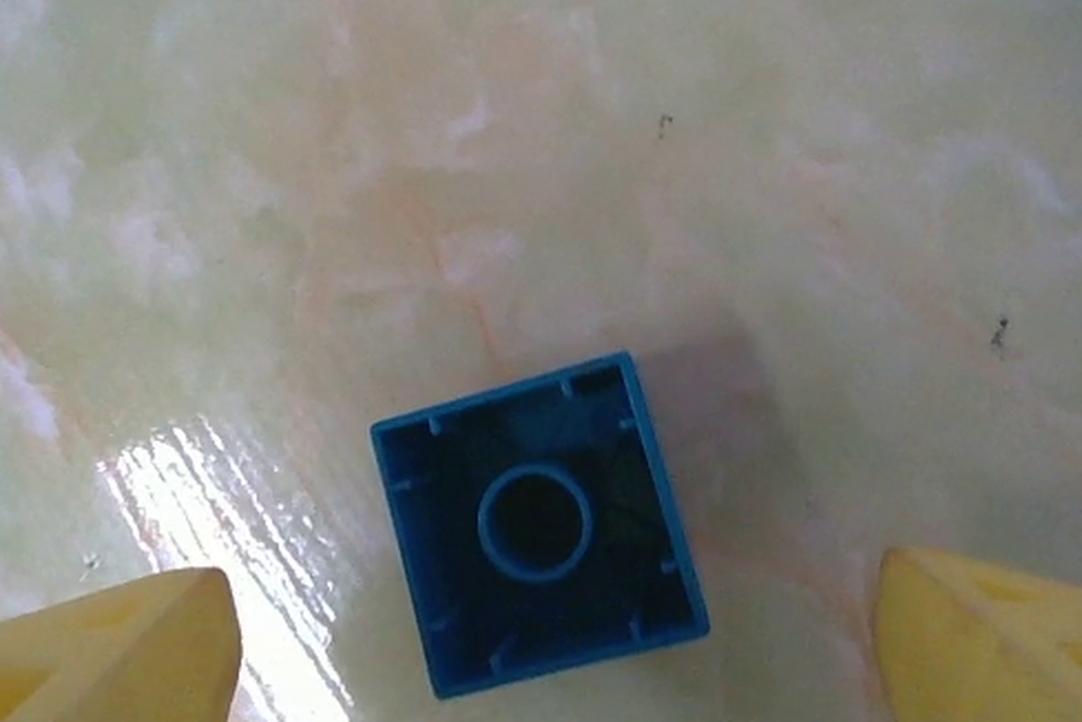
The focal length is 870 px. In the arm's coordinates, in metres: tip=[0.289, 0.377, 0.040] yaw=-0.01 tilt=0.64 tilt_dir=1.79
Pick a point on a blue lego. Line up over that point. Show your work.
Blue lego: at (538, 552)
Where the gripper would land: (568, 580)
Offset right in the image ≈ -0.004 m
Offset up in the image ≈ 0.004 m
Image right, in the arm's axes = (cos(yaw), sin(yaw)) = (cos(-0.01), sin(-0.01)) = (1.000, -0.010)
Image up, in the arm's axes = (-sin(yaw), cos(yaw)) = (0.010, 1.000)
Move = offset right * image right + offset up * image up = -0.004 * (1.000, -0.010) + 0.004 * (0.010, 1.000) = (-0.004, 0.004) m
New position = tip + move = (0.289, 0.377) + (-0.004, 0.004) = (0.285, 0.381) m
Distance to move = sqrt((-0.004)^2 + 0.004^2) = 0.006 m
Lined up before moving (within 0.02 m)? 0.006 < 0.02, so yes
